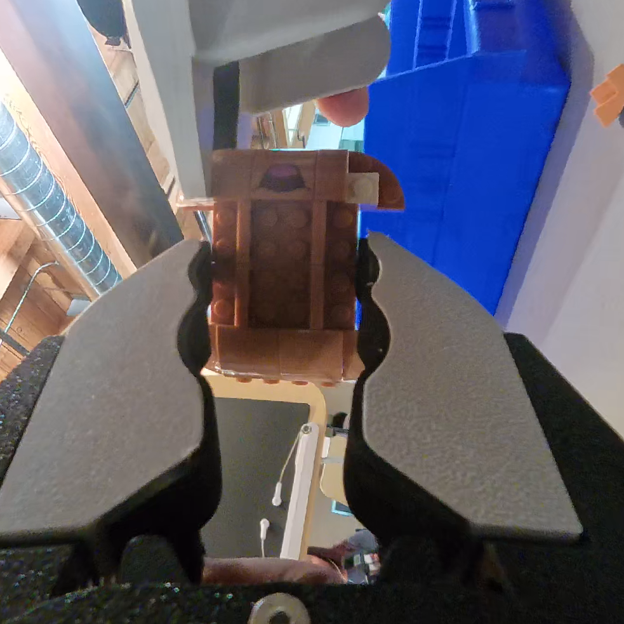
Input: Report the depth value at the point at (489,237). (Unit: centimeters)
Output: Maybe 33.7 cm.
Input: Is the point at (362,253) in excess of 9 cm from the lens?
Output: Yes.
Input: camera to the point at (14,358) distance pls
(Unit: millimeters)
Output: Approximately 3530 mm.
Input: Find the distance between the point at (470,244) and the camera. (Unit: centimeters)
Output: I'd estimate 34.4 cm.
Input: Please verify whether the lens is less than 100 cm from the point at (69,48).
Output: No.
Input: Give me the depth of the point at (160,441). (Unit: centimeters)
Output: Around 7.3 cm.
